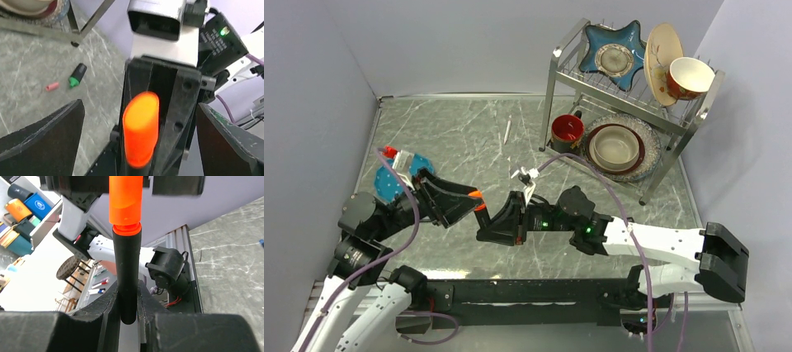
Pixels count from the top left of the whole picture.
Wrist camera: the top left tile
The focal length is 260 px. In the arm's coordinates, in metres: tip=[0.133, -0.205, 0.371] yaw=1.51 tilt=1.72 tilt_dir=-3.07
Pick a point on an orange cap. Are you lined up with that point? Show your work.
Orange cap: at (139, 129)
Where the gripper would land, going straight down: (139, 107)
Error right in the image ≈ -0.002 m
Error up in the image ≈ -0.018 m
Image right, in the arm's axes = (cos(yaw), sin(yaw)) = (cos(1.51), sin(1.51)) = (0.061, 0.998)
Image up, in the arm's axes = (-sin(yaw), cos(yaw)) = (-0.998, 0.061)
Move = error right × image right + error up × image up = -0.002 × (0.061, 0.998) + (-0.018) × (-0.998, 0.061) = (0.018, -0.003) m
New position = tip + move = (0.133, -0.205) + (0.018, -0.003) = (0.151, -0.208) m
Distance to move = √(0.018² + (-0.003)²) = 0.018 m
Lined up (within 0.02 m)? 0.018 < 0.02, so yes
